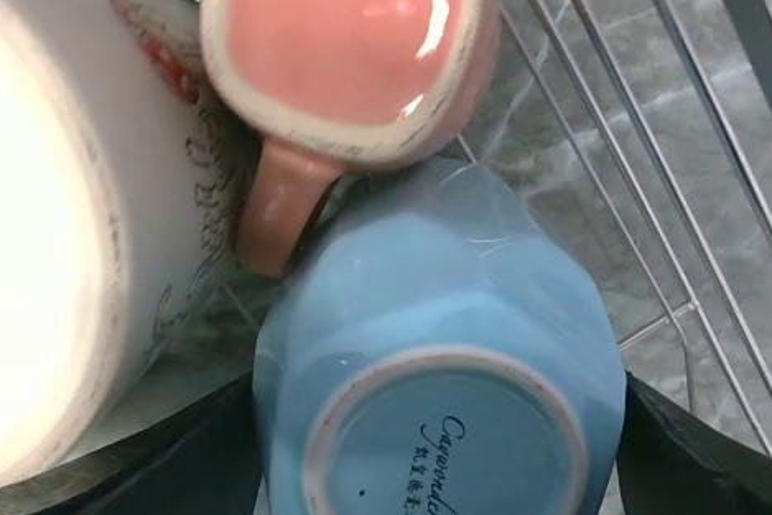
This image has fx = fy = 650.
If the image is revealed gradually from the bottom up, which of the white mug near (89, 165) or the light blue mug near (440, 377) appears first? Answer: The light blue mug
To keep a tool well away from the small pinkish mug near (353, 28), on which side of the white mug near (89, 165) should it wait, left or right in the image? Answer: Left
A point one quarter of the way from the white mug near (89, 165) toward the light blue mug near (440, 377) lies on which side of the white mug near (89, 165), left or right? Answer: Right
